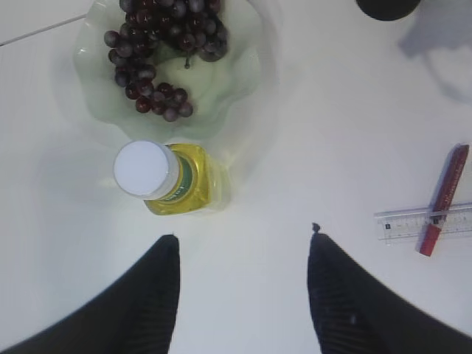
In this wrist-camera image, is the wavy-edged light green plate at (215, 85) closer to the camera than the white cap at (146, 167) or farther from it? farther
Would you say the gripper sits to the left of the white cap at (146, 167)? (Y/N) N
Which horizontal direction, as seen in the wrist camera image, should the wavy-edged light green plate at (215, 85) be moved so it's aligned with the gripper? right
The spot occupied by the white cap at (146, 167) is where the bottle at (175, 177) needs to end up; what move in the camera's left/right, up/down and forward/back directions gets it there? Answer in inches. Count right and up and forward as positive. -0.7, 0.3, -0.5
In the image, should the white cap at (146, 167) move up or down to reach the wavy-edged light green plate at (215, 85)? up
